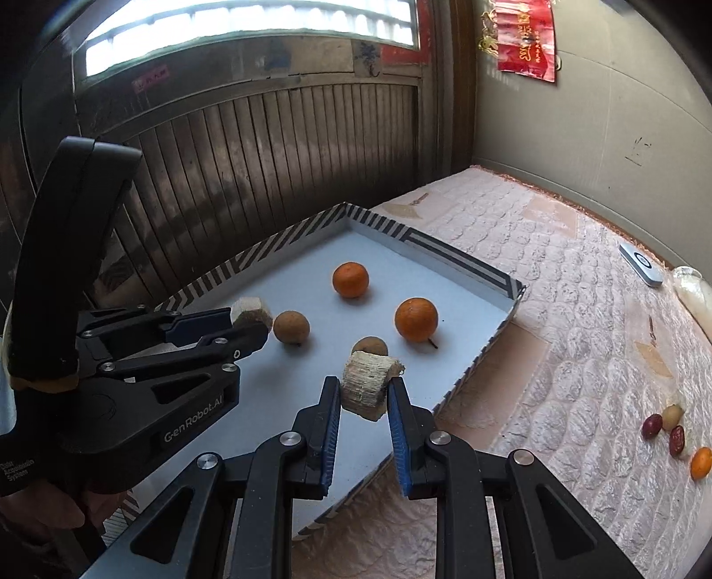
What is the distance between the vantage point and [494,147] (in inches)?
23.56

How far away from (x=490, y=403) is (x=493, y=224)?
10.59 inches

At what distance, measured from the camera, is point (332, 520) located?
12.5 cm

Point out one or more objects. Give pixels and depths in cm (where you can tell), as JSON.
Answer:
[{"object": "pink quilted mattress", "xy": [579, 339], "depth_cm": 19.4}, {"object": "small orange", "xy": [701, 463]}]

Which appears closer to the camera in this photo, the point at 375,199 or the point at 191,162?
the point at 191,162

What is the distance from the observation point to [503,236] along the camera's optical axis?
310mm

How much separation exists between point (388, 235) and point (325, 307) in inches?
4.26

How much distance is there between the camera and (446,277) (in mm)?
253

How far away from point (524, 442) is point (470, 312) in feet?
0.39

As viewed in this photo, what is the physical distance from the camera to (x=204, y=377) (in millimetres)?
97

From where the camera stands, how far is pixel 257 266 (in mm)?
267

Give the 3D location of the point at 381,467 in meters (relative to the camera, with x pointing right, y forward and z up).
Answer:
(0.011, 0.117, -0.072)

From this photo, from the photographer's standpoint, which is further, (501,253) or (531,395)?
(501,253)

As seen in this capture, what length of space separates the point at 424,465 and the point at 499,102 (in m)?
0.83

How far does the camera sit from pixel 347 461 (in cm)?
15.0

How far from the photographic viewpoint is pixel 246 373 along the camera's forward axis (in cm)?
19.6

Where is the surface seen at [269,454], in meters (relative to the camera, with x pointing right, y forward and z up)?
(-0.026, 0.071, -0.041)

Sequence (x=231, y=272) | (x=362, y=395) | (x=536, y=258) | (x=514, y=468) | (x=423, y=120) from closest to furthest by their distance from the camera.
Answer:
(x=514, y=468) < (x=362, y=395) < (x=231, y=272) < (x=536, y=258) < (x=423, y=120)
